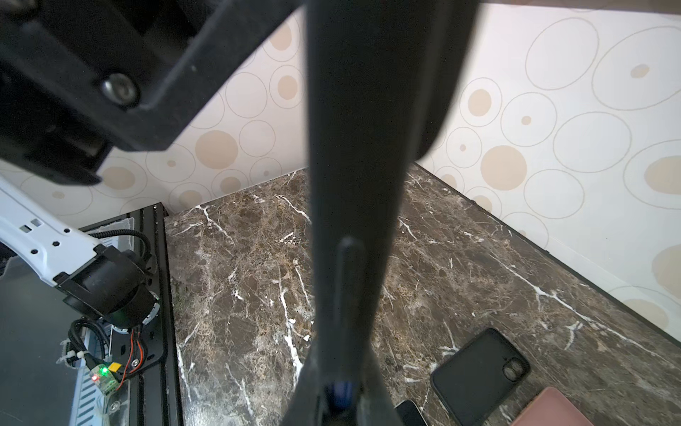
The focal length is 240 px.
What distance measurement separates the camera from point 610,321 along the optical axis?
16.45 inches

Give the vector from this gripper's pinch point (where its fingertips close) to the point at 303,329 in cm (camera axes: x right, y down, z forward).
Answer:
(-6.2, 14.0, 31.5)

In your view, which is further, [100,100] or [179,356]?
[179,356]

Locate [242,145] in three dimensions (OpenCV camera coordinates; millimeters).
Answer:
(-277, -172, 677)

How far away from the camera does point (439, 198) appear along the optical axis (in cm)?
65.1

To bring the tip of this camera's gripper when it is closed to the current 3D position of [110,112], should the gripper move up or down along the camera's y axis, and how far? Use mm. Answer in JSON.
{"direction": "up", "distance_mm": 75}

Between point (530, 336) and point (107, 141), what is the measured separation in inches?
21.89

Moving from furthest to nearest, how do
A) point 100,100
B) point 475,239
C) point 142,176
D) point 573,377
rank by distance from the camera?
point 142,176 → point 475,239 → point 573,377 → point 100,100

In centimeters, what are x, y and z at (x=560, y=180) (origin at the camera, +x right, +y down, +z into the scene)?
(45.5, -5.8, 49.3)

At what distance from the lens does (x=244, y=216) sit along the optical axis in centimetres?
60.4

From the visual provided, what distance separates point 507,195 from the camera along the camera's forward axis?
0.592 meters

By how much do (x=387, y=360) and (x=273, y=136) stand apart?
60.8 cm

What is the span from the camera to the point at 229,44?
0.181 feet

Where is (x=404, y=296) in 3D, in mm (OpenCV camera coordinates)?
(122, 152, 451)

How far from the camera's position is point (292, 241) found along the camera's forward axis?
0.546m

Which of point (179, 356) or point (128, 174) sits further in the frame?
point (128, 174)

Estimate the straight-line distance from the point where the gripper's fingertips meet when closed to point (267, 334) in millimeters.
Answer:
364

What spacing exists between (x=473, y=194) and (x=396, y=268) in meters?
0.348

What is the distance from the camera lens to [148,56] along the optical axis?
0.220 ft

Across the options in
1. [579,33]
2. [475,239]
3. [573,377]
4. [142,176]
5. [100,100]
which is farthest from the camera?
[142,176]

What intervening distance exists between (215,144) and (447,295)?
65.0cm

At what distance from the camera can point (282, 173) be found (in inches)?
31.18

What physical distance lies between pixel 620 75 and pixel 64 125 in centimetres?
63.4

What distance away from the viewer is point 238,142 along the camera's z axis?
66.4 cm

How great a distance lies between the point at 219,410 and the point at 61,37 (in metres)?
0.423

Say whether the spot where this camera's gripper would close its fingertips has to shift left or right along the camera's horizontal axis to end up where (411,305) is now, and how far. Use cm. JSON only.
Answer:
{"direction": "right", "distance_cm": 13.2}
